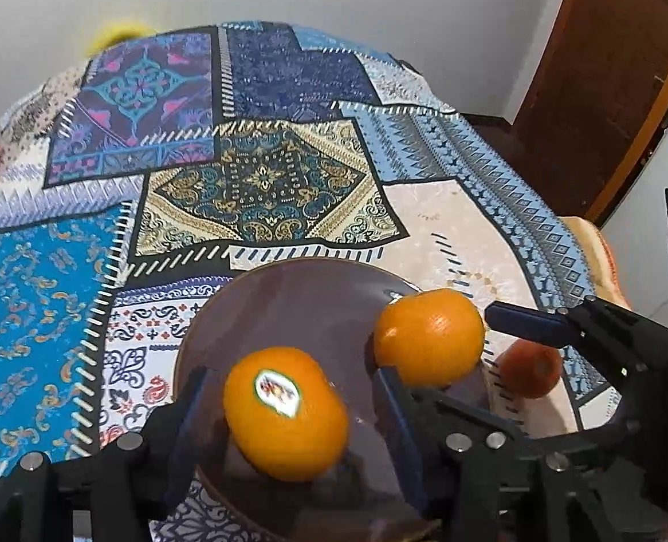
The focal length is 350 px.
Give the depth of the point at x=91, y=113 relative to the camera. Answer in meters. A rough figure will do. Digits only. 0.31
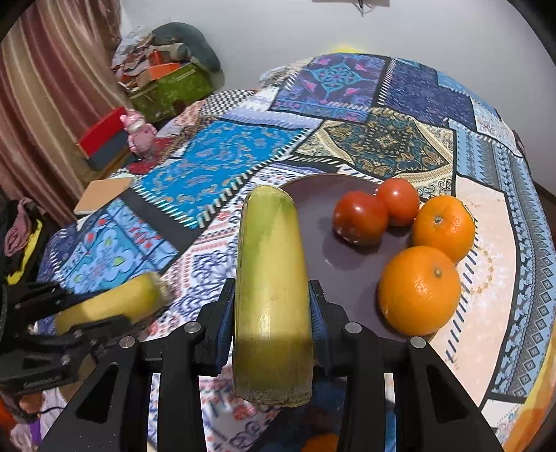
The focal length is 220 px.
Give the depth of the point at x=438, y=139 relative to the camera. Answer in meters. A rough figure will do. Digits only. 0.27
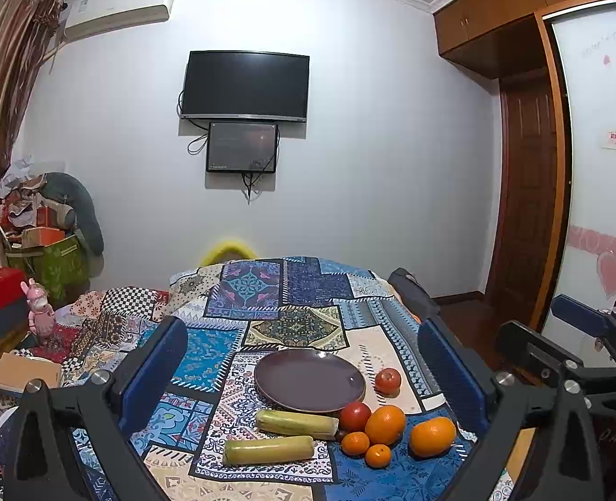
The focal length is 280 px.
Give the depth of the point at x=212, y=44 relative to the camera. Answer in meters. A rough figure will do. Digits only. 1.29
